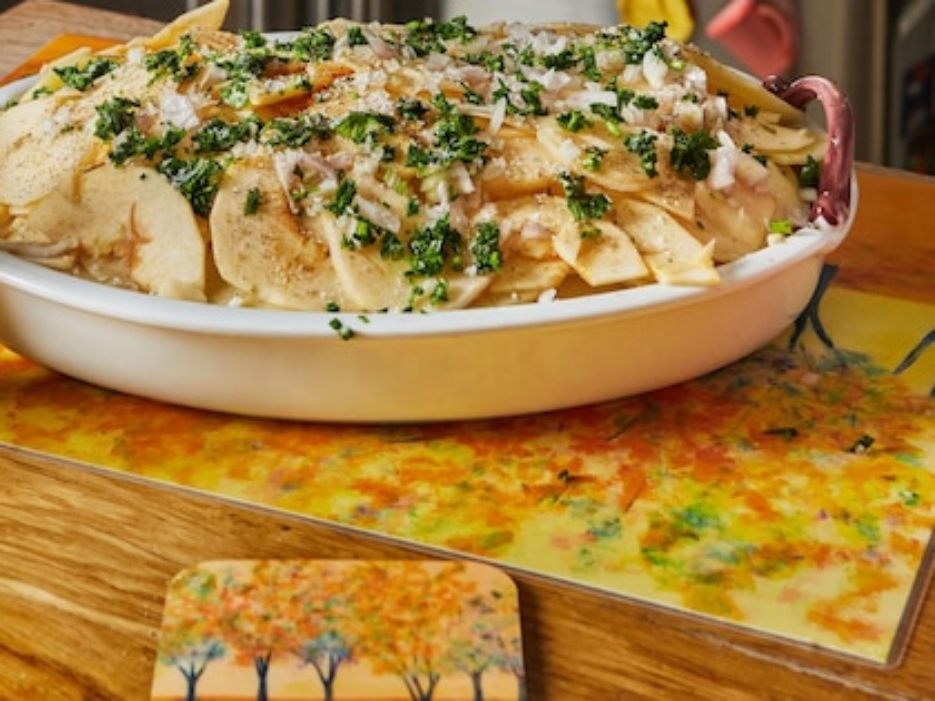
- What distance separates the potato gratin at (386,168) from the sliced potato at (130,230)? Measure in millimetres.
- 94 mm
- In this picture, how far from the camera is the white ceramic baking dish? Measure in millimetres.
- Roughly 1103 mm from the viewpoint.
